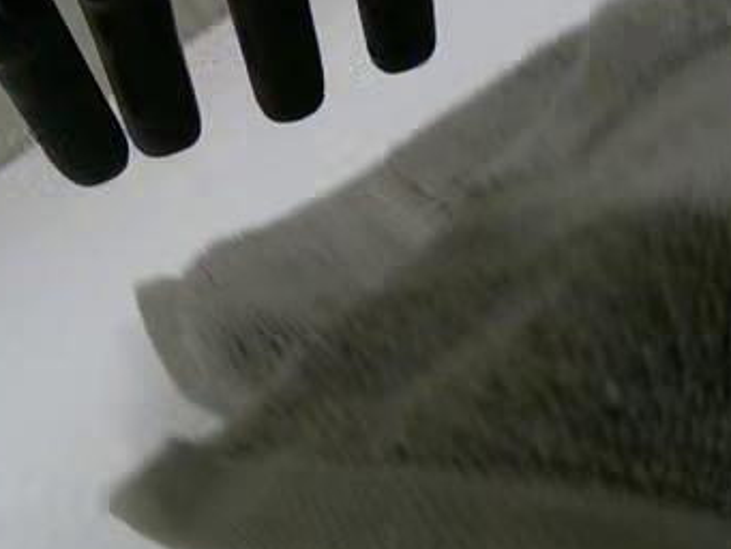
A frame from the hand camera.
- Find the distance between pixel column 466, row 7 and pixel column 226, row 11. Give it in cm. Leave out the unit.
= 25.9
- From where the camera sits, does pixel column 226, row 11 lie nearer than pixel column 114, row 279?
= no
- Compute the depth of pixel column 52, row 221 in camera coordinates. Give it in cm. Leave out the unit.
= 42.8
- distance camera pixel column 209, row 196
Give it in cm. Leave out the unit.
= 36.2
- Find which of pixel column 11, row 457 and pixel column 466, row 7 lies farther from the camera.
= pixel column 466, row 7
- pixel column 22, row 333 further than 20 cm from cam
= yes
